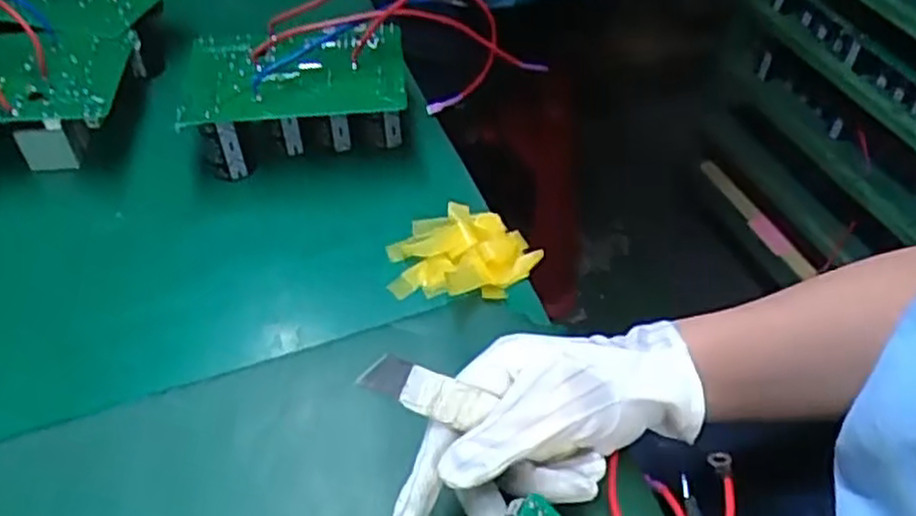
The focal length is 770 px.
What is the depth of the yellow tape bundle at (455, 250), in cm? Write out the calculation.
Endpoints: (386, 250), (543, 250)
True size ≈ 10.1 cm
Size in the image = 543 − 386 = 157 px
Depth = focal length × true size ÷ size in the image = 770 × 10.1 ÷ 157 = 49.5 cm
